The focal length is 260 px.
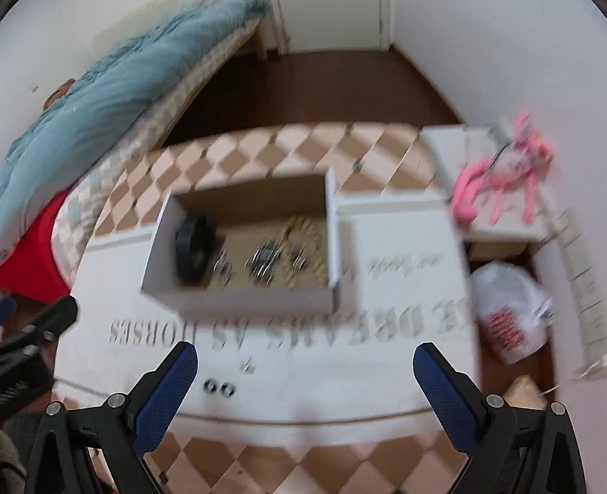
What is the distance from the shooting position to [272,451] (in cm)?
18.4

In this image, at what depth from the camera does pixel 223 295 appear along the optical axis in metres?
0.205

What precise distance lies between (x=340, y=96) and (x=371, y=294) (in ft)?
4.498

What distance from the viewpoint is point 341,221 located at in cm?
30.0

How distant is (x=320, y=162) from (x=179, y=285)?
0.800 ft

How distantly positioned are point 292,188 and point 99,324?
12.48 inches

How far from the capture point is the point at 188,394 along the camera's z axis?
0.218m

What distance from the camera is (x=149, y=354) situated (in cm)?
24.4

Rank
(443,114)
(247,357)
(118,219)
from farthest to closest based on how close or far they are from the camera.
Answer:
(443,114) > (118,219) > (247,357)

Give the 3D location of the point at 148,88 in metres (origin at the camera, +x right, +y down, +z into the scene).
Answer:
(-0.398, -0.420, 0.499)

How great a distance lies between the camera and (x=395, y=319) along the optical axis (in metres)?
0.235

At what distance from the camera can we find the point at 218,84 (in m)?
1.604

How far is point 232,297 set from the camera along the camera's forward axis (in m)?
0.207

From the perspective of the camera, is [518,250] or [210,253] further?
[518,250]

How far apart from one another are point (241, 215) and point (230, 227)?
0.082 ft

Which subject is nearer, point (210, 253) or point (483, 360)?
point (210, 253)

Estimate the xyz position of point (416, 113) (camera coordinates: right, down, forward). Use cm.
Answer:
(58.8, -71.3, 115.8)

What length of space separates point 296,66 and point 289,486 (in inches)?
83.17

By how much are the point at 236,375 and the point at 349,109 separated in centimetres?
132.5

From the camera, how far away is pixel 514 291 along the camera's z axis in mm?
502

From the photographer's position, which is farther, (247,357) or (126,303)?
(126,303)

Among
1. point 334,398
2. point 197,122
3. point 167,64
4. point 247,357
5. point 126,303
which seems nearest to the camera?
point 334,398

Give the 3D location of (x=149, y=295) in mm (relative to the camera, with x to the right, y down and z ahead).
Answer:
(-143, 42, 210)
